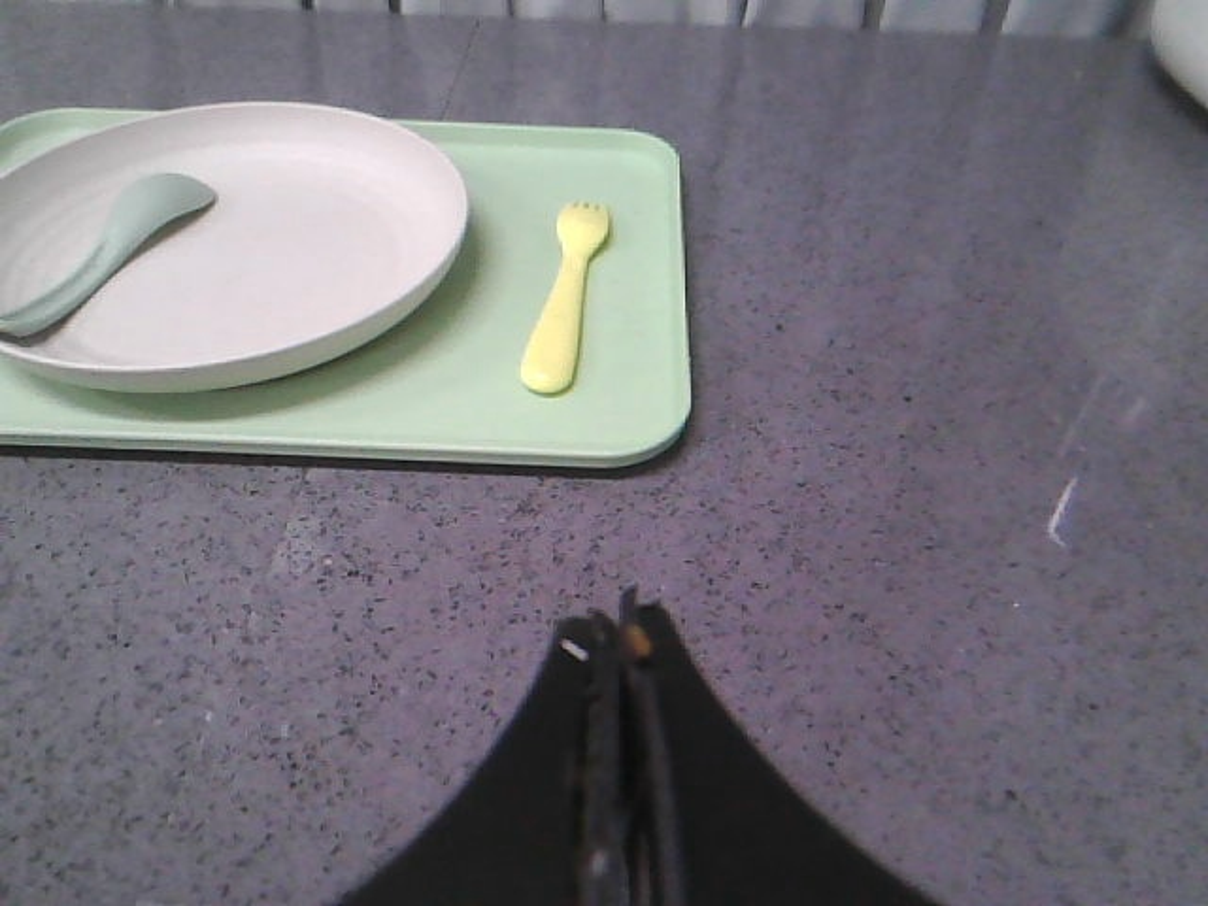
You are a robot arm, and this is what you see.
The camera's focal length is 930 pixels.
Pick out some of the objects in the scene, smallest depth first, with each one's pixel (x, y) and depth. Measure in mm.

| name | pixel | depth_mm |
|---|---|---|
| green cutting board | [440, 385] | 384 |
| yellow plastic fork | [550, 357] | 391 |
| gray-green spoon | [151, 202] | 452 |
| white plate | [325, 229] | 469 |

